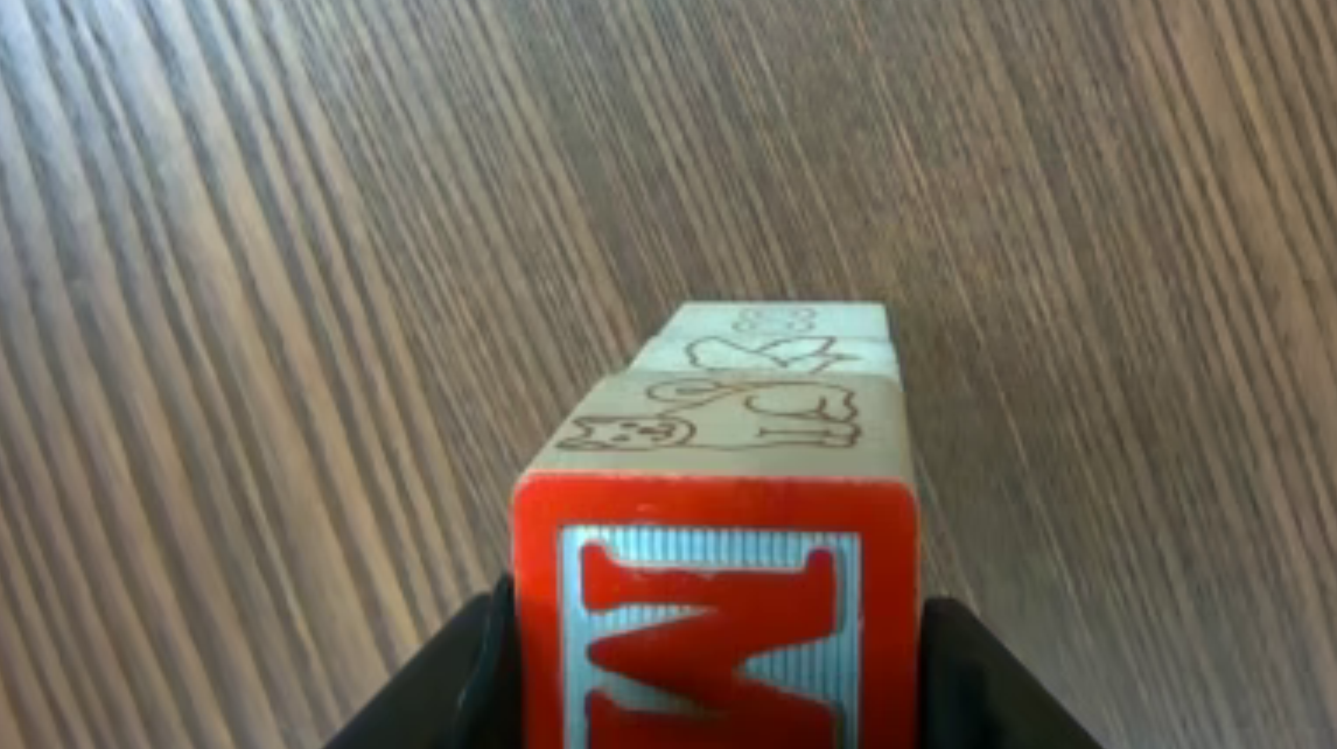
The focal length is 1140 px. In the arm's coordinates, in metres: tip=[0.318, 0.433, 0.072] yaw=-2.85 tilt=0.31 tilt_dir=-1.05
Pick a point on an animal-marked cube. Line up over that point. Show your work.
Animal-marked cube: pixel (712, 498)
Spot straight below the gripper: (718, 651)
Gap right in the image ≈ 0.000 m
Gap up in the image ≈ 0.017 m
Image right, in the arm's axes = (cos(yaw), sin(yaw)) = (cos(-2.85), sin(-2.85)) = (-0.958, -0.287)
Image up, in the arm's axes = (-sin(yaw), cos(yaw)) = (0.287, -0.958)
Move = gap right · image right + gap up · image up = 0.000 · (-0.958, -0.287) + 0.017 · (0.287, -0.958) = (0.005, -0.016) m
Target = tip + move = (0.318, 0.433) + (0.005, -0.016) = (0.323, 0.417) m
Distance to move = √(0.005² + (-0.016)²) = 0.017 m
Already lined up (within 0.02 m)? 0.017 < 0.02, so yes
